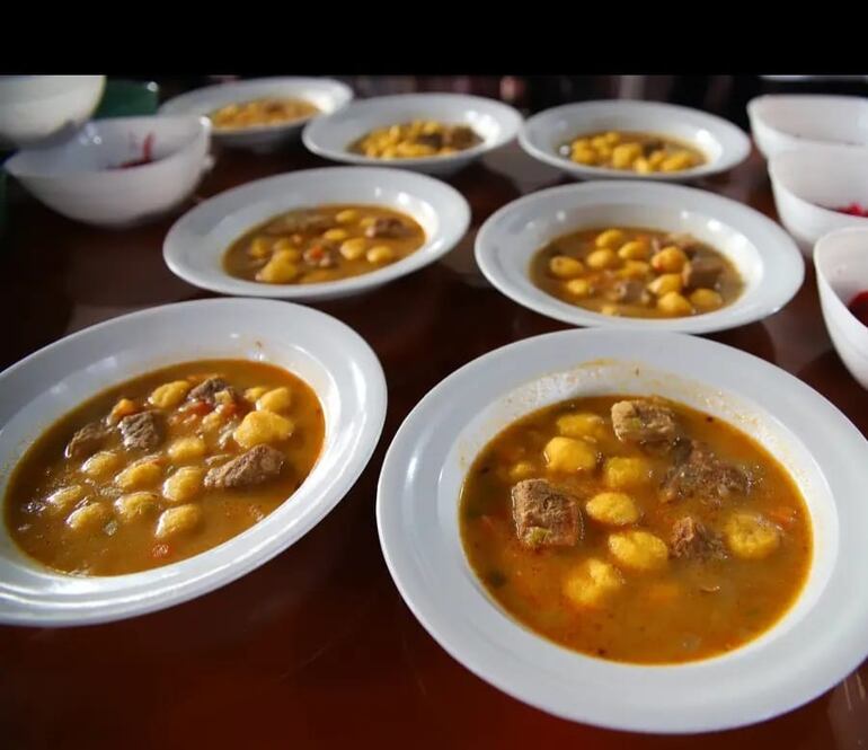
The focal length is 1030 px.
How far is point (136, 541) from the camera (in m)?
0.478
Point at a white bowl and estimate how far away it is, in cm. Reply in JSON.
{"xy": [654, 212], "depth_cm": 70.1}
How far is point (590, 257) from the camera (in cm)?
66.6
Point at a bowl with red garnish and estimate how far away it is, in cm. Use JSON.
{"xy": [117, 169], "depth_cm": 70.2}
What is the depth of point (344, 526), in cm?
49.2
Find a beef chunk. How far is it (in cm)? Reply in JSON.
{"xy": [705, 477], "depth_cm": 49.3}
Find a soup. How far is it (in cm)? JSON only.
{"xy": [635, 528], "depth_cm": 47.6}
